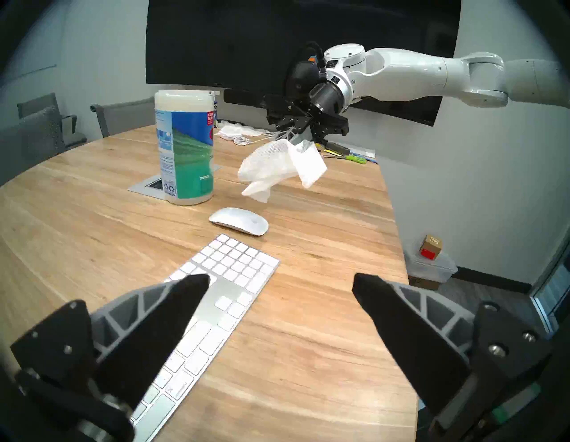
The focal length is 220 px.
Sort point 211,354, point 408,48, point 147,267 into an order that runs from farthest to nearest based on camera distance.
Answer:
point 408,48 → point 147,267 → point 211,354

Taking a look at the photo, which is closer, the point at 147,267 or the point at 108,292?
the point at 108,292

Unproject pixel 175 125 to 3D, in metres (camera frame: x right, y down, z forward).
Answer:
(-0.185, -0.161, 0.351)

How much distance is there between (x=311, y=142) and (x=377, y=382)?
0.32 metres

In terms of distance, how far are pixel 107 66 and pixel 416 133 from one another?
7.188 feet

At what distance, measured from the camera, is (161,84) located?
1.30 meters

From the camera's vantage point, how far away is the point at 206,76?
43.42 inches

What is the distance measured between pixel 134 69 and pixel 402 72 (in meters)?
1.77

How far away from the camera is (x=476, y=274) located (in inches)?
55.99

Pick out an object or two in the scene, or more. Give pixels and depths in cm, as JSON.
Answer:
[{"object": "wipe", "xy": [281, 168], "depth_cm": 28.9}, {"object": "mouse", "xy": [239, 221], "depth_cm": 39.3}]

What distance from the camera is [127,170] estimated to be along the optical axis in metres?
0.56

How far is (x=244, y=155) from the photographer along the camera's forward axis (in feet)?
2.55

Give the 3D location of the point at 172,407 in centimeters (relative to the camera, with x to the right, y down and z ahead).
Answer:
(-9.8, 16.6, 15.7)

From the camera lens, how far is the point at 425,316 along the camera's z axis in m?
0.07

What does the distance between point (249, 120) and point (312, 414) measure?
1399 millimetres

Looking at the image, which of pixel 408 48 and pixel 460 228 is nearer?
pixel 408 48

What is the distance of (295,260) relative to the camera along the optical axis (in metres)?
0.35

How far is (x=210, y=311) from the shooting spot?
0.807 ft
